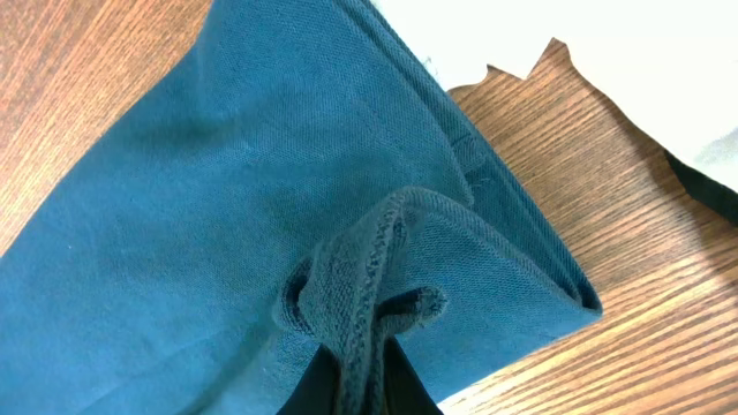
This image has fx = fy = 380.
The camera is separated from the point at (x=476, y=172) by 14.6 centimetres.
The camera is separated from the point at (x=388, y=356) by 7.4 centimetres.
The camera is separated from the point at (x=36, y=286) by 23.6 centimetres.
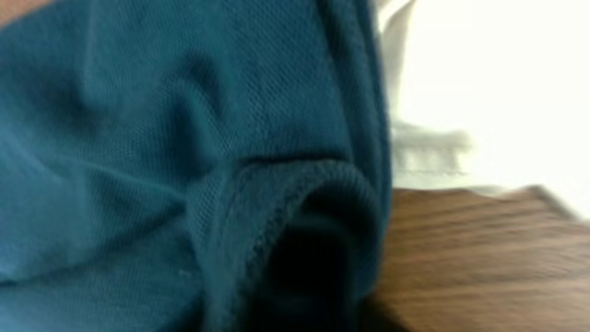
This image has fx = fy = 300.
The camera is separated from the point at (x=457, y=100) by 7.9 centimetres.
The camera is separated from the point at (x=135, y=266) by 12.0 centimetres.
The camera is separated from the point at (x=206, y=76) by 9.3 centimetres.
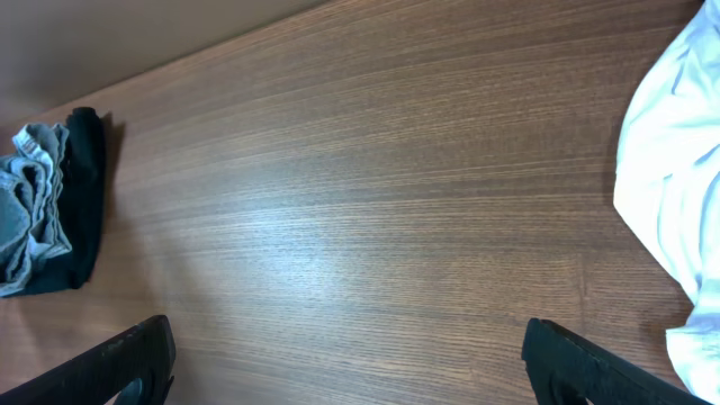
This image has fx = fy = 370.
The camera is separated from the point at (x=372, y=173) by 34.7 centimetres.
The camera is separated from the point at (x=375, y=163) by 34.8 centimetres.
The camera is separated from the point at (x=717, y=272) by 22.3 centimetres.
